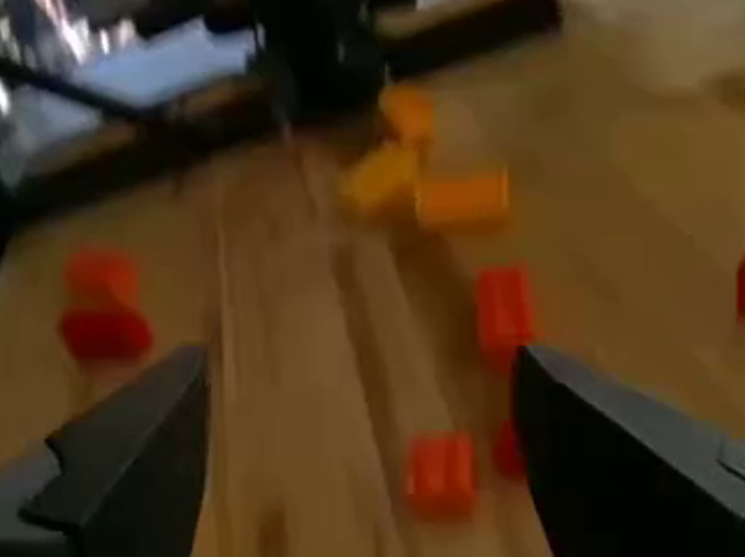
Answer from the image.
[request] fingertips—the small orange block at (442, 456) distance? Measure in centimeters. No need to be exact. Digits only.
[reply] 29
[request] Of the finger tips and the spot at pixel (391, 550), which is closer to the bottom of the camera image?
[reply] the spot at pixel (391, 550)
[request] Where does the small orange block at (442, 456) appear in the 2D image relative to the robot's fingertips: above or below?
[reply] below
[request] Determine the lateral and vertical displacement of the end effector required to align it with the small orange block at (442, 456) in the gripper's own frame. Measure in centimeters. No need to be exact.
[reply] right 6 and down 18
